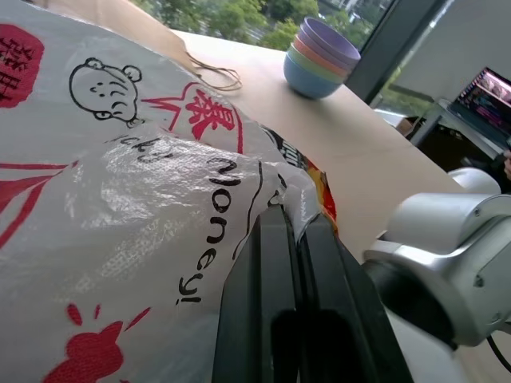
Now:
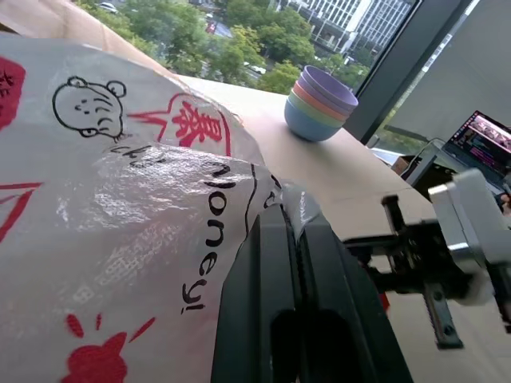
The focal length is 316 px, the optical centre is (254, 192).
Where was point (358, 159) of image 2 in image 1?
[360, 118]
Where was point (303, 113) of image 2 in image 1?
[302, 69]
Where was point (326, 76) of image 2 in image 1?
[327, 29]
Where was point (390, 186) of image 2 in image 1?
[393, 145]
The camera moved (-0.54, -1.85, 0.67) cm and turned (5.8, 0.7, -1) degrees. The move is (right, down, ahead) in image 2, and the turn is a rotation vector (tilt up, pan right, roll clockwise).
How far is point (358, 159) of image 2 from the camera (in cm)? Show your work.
In image 1: (360, 118)
Lens distortion: small
With the camera's turn undone = (360, 118) rotated by (-5.8, -0.7, 1) degrees = (355, 153)
Shift in y = 153 - 159 = -6 px, too small to triangulate
Estimated depth: about 74.5 cm
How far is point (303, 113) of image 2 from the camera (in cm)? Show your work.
In image 1: (302, 69)
Lens distortion: small
With the camera's turn undone = (302, 69) rotated by (-5.8, -0.7, 1) degrees = (298, 106)
Shift in y = 106 - 113 = -7 px, too small to triangulate
Estimated depth: about 63.4 cm
